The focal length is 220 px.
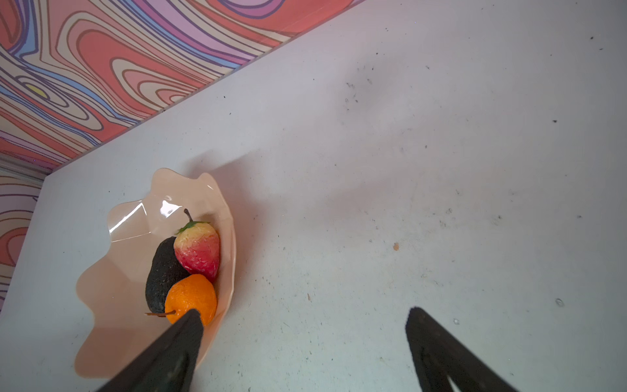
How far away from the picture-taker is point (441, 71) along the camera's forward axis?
11.12 inches

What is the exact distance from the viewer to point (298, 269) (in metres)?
0.27

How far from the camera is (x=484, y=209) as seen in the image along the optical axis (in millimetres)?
218

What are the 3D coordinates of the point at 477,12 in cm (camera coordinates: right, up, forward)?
(23.4, 22.6, 29.1)

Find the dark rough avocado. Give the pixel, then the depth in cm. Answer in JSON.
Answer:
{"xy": [162, 271], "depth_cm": 27.2}

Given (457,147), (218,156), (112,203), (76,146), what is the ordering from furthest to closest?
(76,146), (112,203), (218,156), (457,147)

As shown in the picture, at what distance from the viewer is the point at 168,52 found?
431mm

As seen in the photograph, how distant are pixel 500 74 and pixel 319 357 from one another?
0.36m

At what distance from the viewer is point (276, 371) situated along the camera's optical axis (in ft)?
0.78

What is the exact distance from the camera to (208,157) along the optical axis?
1.272 feet

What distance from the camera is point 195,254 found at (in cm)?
26.1

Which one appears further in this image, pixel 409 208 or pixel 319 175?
pixel 319 175

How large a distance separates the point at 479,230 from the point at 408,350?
0.13 meters

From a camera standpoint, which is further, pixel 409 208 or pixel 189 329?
pixel 409 208

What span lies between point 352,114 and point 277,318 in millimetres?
266

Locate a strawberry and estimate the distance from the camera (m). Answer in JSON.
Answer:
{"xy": [198, 251], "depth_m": 0.262}

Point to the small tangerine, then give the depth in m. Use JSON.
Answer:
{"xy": [192, 298], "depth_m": 0.234}

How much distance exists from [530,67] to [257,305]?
1.327 feet

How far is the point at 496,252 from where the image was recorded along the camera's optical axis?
8.02 inches

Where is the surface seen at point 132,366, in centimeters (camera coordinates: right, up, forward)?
(-5.0, -4.8, 6.5)
